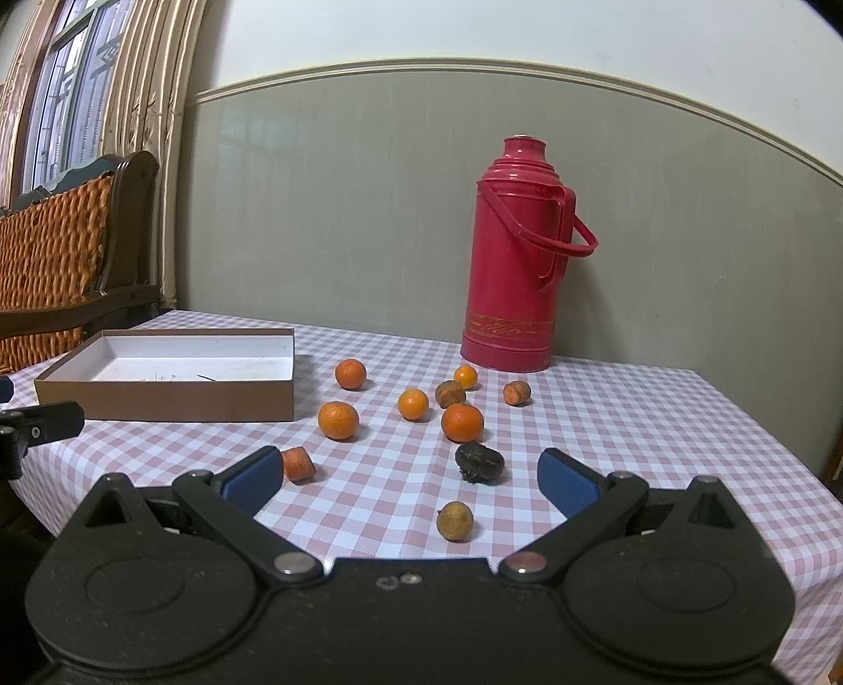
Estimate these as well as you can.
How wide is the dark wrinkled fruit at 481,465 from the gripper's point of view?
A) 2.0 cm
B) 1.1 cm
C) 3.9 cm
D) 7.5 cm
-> C
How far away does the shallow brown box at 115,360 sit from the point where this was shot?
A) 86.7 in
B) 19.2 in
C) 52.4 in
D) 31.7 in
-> B
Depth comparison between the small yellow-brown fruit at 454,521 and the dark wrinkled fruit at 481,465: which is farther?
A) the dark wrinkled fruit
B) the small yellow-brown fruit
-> A
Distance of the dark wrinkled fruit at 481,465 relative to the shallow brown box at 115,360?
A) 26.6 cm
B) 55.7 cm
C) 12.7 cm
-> B
